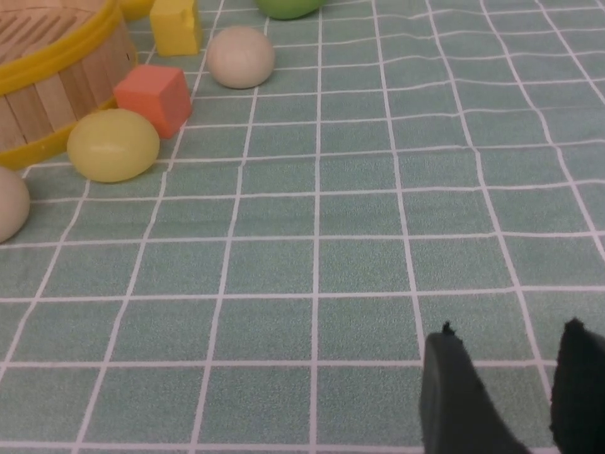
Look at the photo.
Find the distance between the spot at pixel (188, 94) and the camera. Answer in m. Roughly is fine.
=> about 0.43m
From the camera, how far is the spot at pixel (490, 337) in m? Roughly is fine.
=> about 0.26m
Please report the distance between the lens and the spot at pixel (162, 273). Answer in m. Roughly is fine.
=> about 0.32m
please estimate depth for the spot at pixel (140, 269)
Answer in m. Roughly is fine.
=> about 0.33m
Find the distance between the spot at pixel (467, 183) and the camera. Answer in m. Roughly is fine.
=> about 0.34m
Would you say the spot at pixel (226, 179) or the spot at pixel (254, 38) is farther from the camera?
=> the spot at pixel (254, 38)
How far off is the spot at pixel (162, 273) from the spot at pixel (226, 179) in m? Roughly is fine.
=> about 0.09m
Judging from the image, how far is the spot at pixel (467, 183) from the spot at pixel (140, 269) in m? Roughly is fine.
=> about 0.20m
